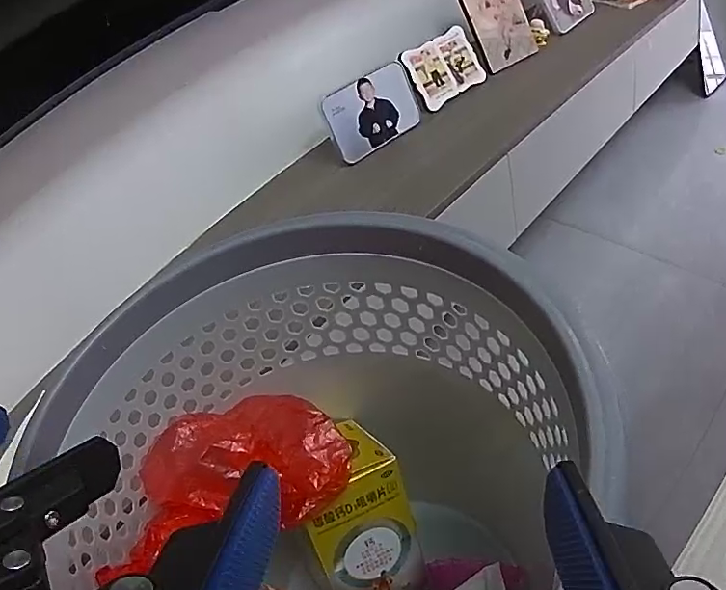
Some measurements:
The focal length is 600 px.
is pixel (114,89) more distant from the lens than pixel (160,308)
Yes.

Would you say pixel (316,359) is behind pixel (164,248), depth-wise, from the camera's view?
No.

I want the depth gap: how far behind pixel (559,113) is pixel (664,134)? Measure in cm. No need to be exact. Leave out the unit.
50

